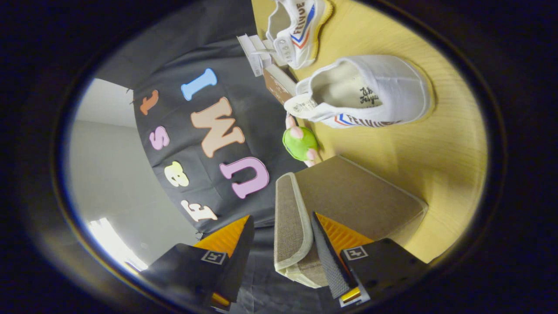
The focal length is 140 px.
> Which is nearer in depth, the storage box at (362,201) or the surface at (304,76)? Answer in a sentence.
Comparing how far the storage box at (362,201) and the surface at (304,76) are from the camera, the nearer is the storage box at (362,201).
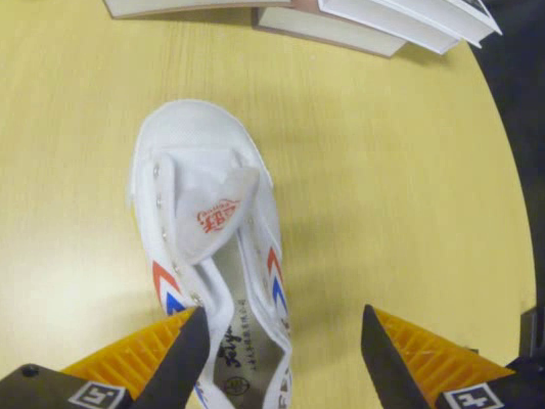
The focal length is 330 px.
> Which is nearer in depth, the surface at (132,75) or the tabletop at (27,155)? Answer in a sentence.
Comparing how far the surface at (132,75) and the tabletop at (27,155) are from the camera, the nearer is the tabletop at (27,155).
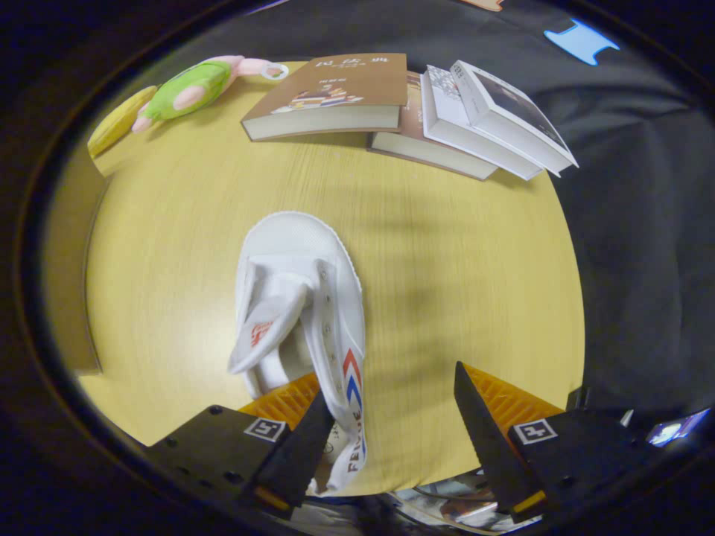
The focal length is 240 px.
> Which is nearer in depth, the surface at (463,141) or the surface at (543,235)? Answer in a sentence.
Comparing how far the surface at (463,141) and the surface at (543,235) are from the camera, the nearer is the surface at (463,141).
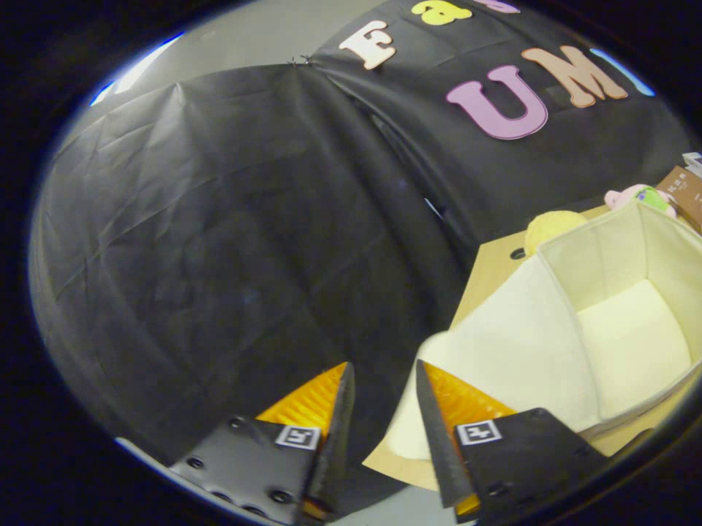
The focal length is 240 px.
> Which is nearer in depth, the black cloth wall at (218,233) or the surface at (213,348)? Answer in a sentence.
Comparing how far the black cloth wall at (218,233) and the surface at (213,348) are from the camera, the nearer is the surface at (213,348).
